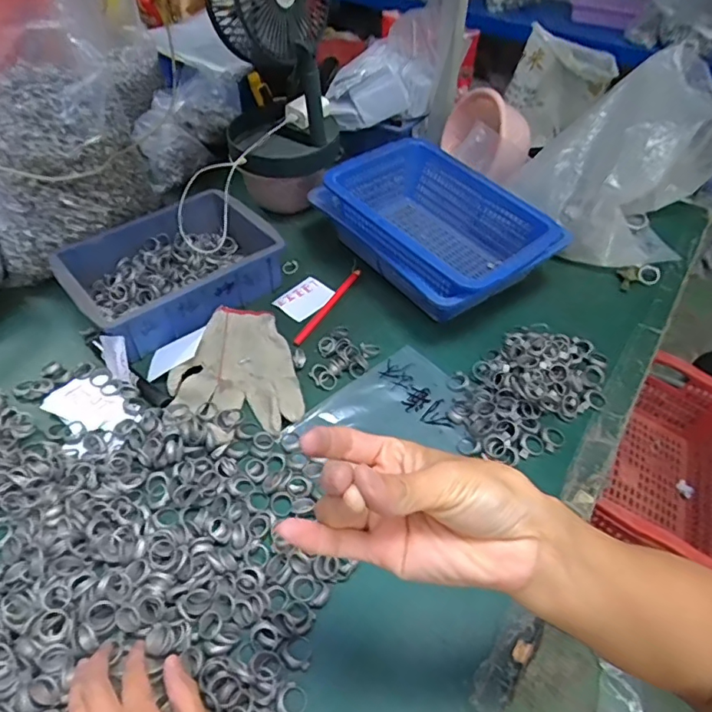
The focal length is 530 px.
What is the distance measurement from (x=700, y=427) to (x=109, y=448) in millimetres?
1165

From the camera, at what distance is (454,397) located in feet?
1.932

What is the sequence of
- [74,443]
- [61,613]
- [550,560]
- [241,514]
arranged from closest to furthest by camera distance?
[550,560] < [61,613] < [241,514] < [74,443]

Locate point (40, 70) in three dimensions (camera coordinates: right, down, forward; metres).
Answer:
(-0.400, -0.361, 0.675)

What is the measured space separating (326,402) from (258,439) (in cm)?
8.5

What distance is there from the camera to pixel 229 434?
553 millimetres

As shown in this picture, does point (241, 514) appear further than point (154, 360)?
No

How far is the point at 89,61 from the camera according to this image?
674mm

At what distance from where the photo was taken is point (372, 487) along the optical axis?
8.59 inches

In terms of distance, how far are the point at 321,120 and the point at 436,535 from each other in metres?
0.649

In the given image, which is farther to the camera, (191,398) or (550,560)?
(191,398)

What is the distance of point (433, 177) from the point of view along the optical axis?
78.6 cm

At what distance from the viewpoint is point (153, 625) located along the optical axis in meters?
0.416

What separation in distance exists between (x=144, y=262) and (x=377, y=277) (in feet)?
1.038

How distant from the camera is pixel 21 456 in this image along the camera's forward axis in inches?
20.71

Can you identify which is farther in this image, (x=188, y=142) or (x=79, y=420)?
(x=188, y=142)

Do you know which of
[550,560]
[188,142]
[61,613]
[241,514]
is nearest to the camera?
[550,560]

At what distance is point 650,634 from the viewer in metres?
0.298

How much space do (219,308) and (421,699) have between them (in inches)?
18.27

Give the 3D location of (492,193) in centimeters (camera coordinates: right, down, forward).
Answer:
(18.9, -22.5, 73.8)

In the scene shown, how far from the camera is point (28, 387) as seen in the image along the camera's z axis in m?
0.601

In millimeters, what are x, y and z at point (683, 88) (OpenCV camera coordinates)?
(501, -410, 816)

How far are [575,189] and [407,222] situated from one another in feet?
0.809
